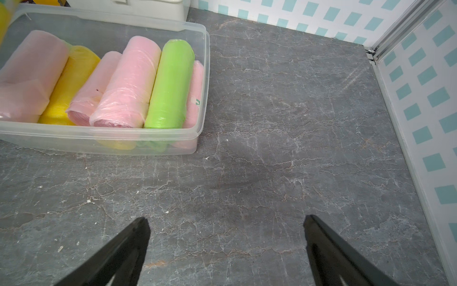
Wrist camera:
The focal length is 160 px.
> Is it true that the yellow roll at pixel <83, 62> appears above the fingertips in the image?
Yes.
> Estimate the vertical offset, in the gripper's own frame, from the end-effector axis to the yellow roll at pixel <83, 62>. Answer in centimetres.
Move 7.5 centimetres up.
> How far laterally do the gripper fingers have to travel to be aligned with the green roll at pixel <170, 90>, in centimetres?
7.6 centimetres to the left, more or less.
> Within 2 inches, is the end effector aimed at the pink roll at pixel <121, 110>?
No.
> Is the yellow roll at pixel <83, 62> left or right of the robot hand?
Confirmed: left.
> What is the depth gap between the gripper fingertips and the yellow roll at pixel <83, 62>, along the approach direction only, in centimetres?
Roughly 22.7 centimetres.
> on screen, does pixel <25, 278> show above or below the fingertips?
In the picture, pixel <25, 278> is below the fingertips.
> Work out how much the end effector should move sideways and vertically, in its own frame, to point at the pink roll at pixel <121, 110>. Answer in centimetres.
Go 12.4 centimetres to the left and 3.1 centimetres up.
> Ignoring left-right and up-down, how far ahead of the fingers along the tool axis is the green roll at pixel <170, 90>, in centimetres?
15.7 centimetres along the approach axis.
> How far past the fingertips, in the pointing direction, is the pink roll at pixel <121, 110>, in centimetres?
Something like 12.0 centimetres.
